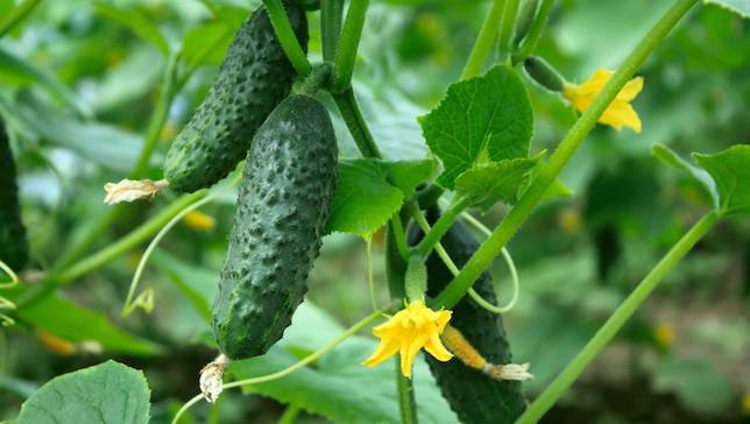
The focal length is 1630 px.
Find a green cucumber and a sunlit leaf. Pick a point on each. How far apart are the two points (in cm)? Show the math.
Green cucumber: at (275, 227), depth ~ 64.4 cm
Sunlit leaf: at (480, 122), depth ~ 67.4 cm
Offset across the image ~ 9.3 cm
Depth offset = 67.4 - 64.4 = 3.0 cm
Distance = sqrt(offset across the image**2 + depth offset**2) = sqrt(9.3**2 + 3.0**2) = 9.8 cm
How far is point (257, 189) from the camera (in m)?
0.65
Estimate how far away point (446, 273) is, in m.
0.73
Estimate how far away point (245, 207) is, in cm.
65.5
